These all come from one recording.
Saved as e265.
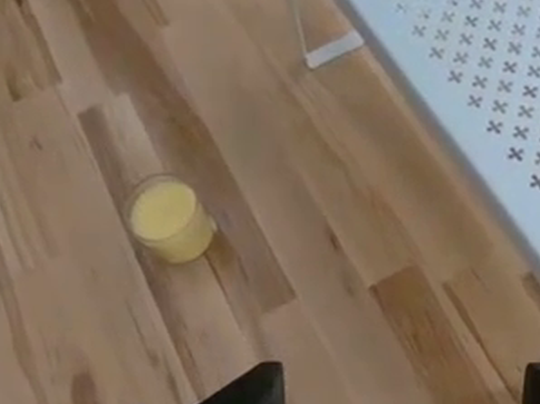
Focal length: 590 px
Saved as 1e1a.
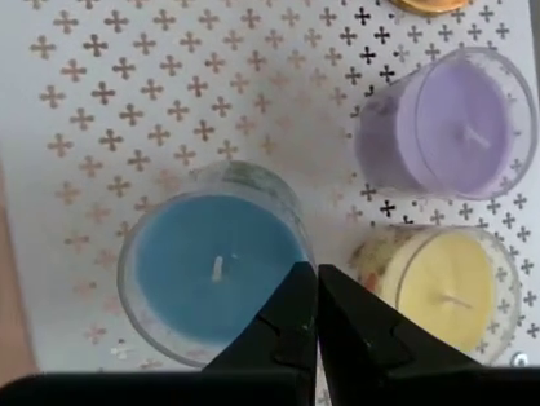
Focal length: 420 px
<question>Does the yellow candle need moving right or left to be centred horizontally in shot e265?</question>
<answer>right</answer>
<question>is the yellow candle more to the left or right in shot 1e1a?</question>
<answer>right</answer>
